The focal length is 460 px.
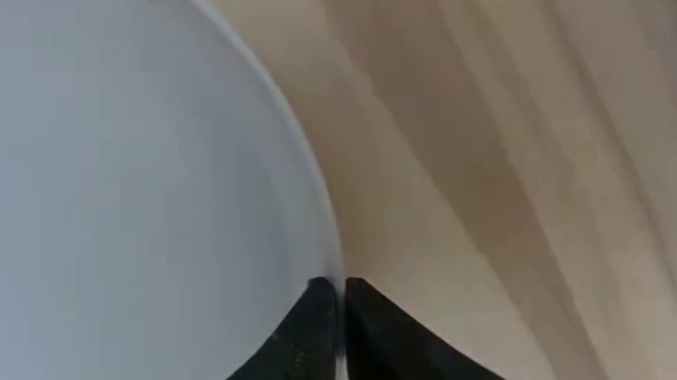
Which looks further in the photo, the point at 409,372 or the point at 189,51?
the point at 189,51

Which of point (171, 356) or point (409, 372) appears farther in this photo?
point (171, 356)

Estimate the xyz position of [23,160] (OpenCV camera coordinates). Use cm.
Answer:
(-8.1, -0.8, 11.2)

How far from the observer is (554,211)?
5.03 inches

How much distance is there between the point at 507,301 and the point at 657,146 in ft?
0.185

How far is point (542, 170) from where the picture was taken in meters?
0.126

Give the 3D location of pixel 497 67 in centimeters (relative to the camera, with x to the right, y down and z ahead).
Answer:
(4.0, -3.1, 12.2)

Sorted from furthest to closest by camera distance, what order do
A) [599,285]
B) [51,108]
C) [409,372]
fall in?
[599,285] > [51,108] > [409,372]

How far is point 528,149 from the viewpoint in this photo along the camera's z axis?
12.5 cm

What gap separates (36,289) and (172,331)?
0.039 metres

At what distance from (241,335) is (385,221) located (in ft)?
0.165

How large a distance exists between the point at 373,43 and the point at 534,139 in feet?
0.160

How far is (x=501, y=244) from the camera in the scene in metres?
0.128

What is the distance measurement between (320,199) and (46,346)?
0.088 m

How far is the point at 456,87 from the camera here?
0.121 m

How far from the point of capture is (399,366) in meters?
0.065

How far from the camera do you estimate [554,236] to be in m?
0.129

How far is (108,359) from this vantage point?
4.80 inches

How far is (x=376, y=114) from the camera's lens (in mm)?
120

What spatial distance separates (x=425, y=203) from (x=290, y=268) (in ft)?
0.131

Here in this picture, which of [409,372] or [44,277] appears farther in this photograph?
[44,277]

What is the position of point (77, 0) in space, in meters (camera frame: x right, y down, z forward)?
(-0.063, -0.046, 0.108)

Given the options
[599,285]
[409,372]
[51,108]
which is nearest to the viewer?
[409,372]
